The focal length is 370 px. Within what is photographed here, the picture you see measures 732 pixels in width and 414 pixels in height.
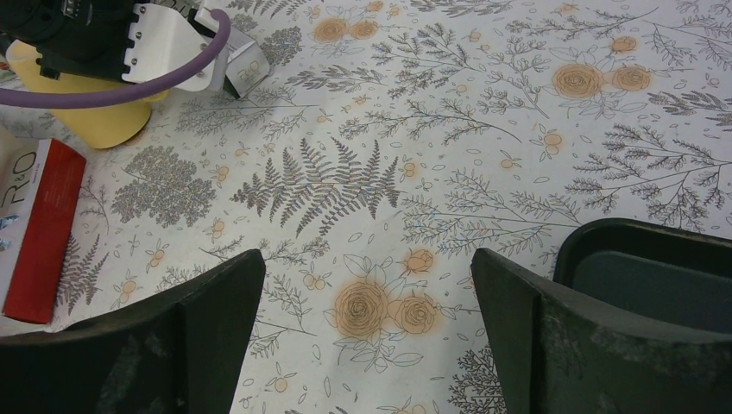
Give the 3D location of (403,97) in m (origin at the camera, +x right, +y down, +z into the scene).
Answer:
(0.032, -0.108, 0.354)

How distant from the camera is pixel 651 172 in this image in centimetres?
27.1

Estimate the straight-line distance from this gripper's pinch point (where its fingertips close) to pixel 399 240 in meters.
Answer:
0.145

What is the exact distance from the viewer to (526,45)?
1.143 feet

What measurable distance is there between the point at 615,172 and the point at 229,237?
0.317m

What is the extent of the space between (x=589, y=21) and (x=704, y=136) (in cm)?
14.7

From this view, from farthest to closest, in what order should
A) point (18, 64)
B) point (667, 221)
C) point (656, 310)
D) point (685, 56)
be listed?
point (18, 64), point (685, 56), point (667, 221), point (656, 310)

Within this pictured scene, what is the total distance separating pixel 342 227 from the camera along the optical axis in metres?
0.308

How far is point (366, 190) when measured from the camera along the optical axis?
1.044 ft

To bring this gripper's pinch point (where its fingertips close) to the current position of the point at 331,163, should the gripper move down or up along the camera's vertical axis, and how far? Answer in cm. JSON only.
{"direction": "up", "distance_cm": 6.2}

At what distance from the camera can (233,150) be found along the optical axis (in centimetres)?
37.3

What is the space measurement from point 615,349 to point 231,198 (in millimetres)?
333

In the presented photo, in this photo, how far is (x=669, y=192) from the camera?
10.31 inches

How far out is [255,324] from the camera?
28.8cm

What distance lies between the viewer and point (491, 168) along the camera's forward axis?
30.1 cm

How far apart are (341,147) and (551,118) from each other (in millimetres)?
182

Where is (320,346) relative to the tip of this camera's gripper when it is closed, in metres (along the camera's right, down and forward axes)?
(-0.035, 0.080, 0.120)

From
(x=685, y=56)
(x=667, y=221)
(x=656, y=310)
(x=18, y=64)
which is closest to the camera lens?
(x=656, y=310)

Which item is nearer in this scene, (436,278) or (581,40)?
(436,278)

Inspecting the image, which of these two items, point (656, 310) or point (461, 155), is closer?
point (656, 310)

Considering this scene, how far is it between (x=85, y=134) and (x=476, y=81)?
1.333 feet

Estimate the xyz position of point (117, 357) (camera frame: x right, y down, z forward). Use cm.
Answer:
(-4.4, 2.6, 6.5)

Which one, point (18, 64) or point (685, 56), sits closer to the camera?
point (685, 56)

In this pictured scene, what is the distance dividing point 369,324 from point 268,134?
0.215 meters

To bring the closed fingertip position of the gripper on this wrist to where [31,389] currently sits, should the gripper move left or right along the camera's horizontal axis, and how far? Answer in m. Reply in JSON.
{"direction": "left", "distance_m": 0.047}

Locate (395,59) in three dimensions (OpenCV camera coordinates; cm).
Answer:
(2.7, -15.3, 37.7)

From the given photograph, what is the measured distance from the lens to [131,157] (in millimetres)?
402
